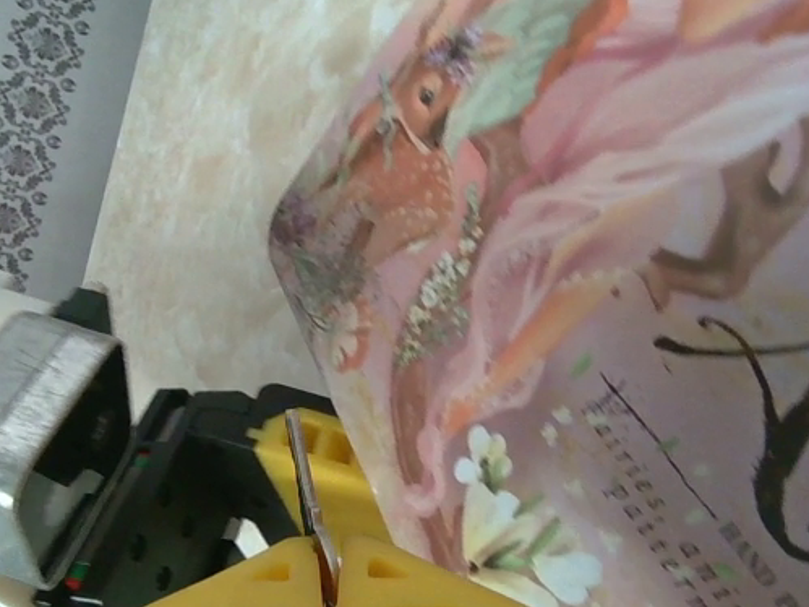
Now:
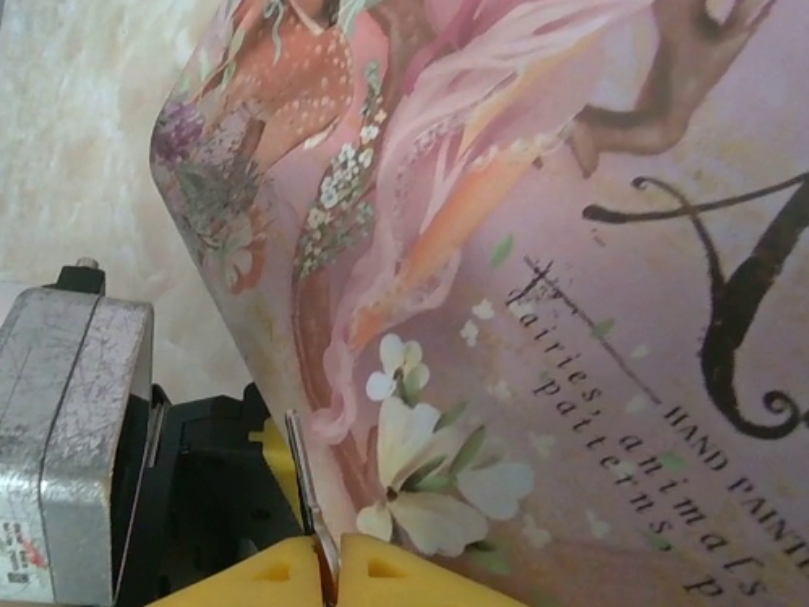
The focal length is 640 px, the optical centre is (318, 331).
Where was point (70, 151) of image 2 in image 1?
[199, 166]
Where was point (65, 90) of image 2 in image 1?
[198, 109]
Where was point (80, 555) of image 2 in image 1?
moved
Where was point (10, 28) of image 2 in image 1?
[149, 49]
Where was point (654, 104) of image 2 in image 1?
moved
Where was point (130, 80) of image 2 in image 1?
[262, 102]
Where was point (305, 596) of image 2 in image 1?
on the gripper
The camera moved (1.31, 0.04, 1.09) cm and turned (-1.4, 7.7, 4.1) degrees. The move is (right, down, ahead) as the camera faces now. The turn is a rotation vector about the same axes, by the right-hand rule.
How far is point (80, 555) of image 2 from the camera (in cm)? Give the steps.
Match in image 1: it moved, so can't triangulate
Depth ~ 10.2 cm
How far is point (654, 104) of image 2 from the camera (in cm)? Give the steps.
Match in image 1: it moved, so can't triangulate
Depth ~ 7.4 cm
